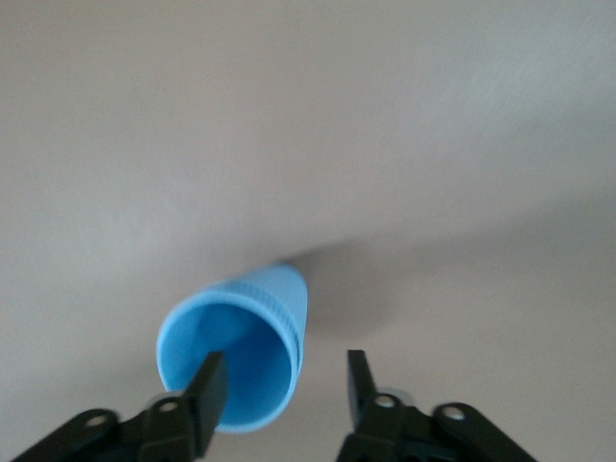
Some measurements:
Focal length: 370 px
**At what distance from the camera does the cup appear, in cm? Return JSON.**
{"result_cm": 28.5}

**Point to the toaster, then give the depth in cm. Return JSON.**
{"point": null, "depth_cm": null}

